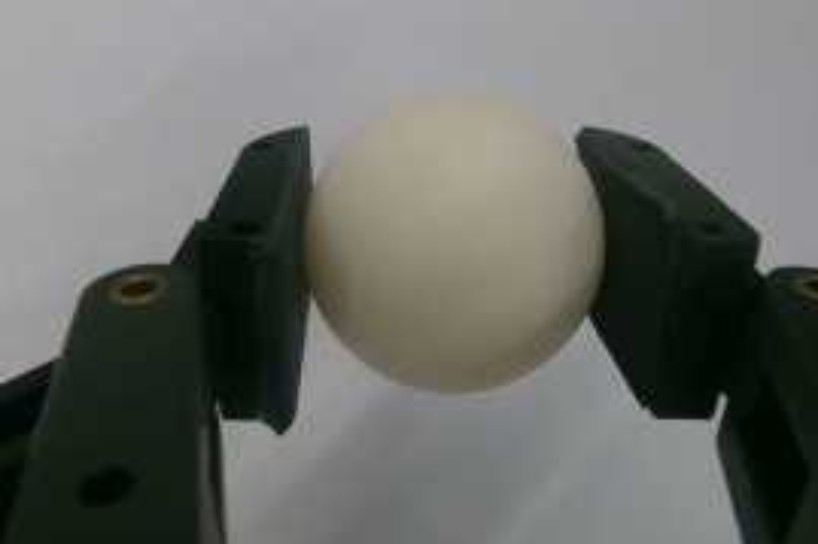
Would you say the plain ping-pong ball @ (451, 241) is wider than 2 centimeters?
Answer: yes
